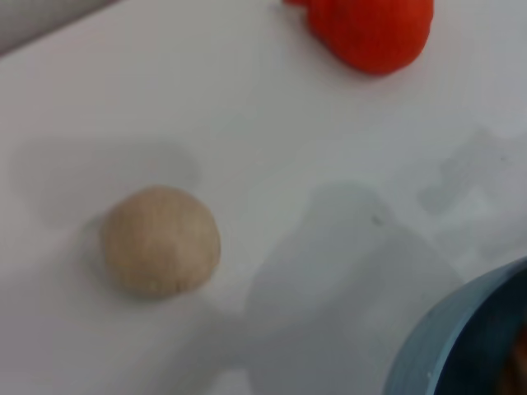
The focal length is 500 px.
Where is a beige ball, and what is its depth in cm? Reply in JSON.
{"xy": [160, 236], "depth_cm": 25.5}
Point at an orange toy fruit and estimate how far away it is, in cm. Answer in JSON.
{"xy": [377, 36], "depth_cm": 32.7}
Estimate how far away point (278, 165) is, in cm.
33.4
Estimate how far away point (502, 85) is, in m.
0.390
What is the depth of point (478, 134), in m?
0.371
